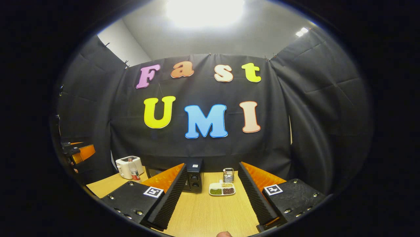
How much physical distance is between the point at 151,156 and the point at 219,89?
0.94 metres

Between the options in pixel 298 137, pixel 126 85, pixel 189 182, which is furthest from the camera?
pixel 126 85

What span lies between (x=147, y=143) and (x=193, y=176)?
61.0 centimetres

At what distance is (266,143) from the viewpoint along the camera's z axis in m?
0.82

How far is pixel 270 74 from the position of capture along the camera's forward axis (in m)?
0.96

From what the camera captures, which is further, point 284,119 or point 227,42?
point 227,42

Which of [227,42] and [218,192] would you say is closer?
[218,192]

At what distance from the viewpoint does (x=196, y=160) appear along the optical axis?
0.65m

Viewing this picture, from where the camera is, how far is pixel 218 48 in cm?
192.7

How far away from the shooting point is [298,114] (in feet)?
2.33

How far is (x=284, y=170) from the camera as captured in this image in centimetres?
72.0

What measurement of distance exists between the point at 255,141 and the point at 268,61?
1.15 m

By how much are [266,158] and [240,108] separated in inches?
21.87

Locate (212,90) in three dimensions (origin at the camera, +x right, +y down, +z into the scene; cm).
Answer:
(1.5, -30.5, 91.2)

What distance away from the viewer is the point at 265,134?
2.737 feet

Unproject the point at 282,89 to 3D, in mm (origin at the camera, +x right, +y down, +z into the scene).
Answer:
(752, -375, 881)

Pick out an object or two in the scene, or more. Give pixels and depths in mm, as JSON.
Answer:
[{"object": "oven", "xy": [193, 180], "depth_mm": 468}, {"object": "divided dish", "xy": [222, 189], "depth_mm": 508}]

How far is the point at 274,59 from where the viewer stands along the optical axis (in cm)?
91.6
